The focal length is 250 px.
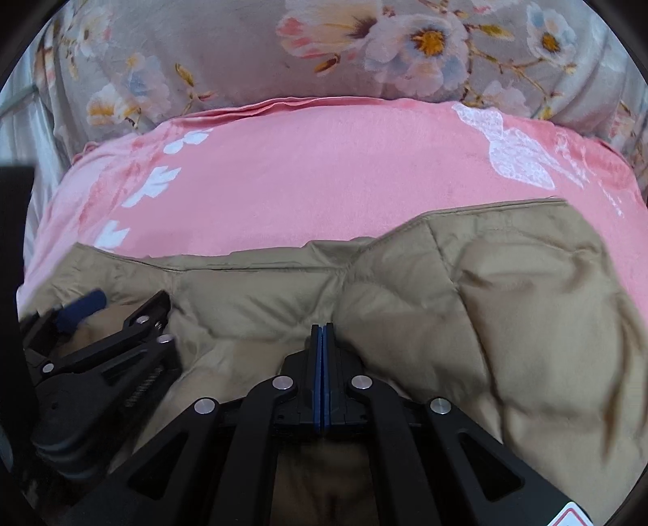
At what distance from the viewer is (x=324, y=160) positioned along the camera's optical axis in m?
0.282

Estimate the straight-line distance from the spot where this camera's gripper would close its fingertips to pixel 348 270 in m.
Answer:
0.039

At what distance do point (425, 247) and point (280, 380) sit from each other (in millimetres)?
80

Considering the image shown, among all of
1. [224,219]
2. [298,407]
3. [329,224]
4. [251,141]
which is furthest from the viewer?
[251,141]

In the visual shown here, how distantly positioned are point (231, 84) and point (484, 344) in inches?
21.76

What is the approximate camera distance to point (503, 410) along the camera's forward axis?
61mm

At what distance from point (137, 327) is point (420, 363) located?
130mm

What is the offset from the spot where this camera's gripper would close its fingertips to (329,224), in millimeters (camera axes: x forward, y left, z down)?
(89, -2, -77)

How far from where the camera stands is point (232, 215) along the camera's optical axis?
0.248m

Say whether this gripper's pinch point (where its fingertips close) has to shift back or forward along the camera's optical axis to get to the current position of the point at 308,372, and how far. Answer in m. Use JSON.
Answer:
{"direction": "back", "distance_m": 0.047}

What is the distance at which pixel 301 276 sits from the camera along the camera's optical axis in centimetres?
13.1

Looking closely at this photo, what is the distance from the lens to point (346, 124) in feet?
1.081

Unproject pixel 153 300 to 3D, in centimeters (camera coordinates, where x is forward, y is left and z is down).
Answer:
(12.7, 10.5, 1.8)

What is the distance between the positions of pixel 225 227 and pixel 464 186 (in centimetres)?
25.2

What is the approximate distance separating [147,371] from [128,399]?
0.016m

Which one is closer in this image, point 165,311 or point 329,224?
point 165,311

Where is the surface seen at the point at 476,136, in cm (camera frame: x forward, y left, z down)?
(31.1, -24.6, -21.9)

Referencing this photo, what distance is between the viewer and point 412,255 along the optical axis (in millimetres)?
105

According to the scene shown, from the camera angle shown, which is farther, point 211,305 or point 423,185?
point 423,185

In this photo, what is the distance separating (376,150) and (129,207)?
38.6 centimetres

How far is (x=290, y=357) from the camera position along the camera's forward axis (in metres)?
0.092

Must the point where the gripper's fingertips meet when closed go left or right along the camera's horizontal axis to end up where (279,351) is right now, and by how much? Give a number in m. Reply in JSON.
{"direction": "left", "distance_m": 0.023}

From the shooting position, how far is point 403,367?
0.276 ft

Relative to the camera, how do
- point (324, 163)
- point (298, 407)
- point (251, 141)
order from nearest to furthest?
point (298, 407)
point (324, 163)
point (251, 141)

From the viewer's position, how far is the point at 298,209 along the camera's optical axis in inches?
9.33

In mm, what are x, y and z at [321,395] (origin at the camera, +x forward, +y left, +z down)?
(76, 1, 41)

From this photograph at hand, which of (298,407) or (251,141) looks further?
(251,141)
